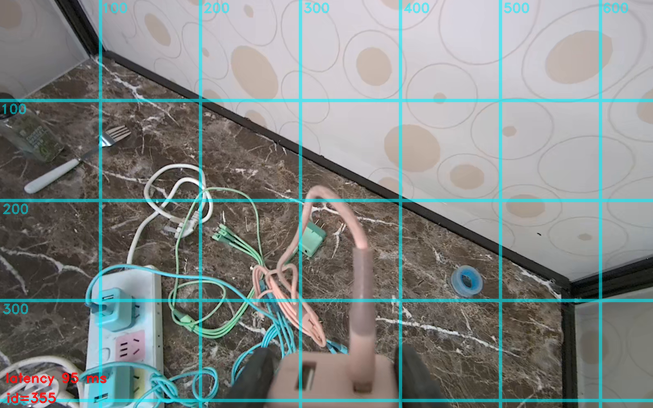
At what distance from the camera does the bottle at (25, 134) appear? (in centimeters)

About 45.5 cm.

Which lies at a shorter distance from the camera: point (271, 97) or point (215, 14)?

Point (215, 14).

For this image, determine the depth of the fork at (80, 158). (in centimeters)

About 51.3 cm.

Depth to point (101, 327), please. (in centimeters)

About 34.5 cm.

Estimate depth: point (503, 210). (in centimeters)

About 51.4 cm.

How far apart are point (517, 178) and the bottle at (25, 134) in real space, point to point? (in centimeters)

About 80.5 cm.

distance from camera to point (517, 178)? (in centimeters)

About 45.4 cm.

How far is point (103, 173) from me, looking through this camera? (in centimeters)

About 51.1 cm.

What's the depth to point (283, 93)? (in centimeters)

About 55.1 cm.

